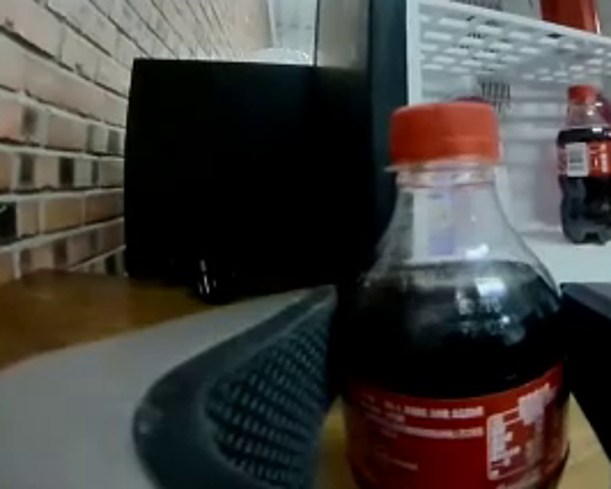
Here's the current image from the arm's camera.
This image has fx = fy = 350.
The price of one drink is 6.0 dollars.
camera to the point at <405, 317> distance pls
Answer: 92 mm
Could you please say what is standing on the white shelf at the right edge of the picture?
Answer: A bottle of dark drink
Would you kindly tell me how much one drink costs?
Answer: One drink costs 6.0 dollars.
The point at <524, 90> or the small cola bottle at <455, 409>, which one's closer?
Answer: The small cola bottle at <455, 409>
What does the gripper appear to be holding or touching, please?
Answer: A red-capped bottle of dark drink
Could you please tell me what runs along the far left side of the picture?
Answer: It is a brick wall.
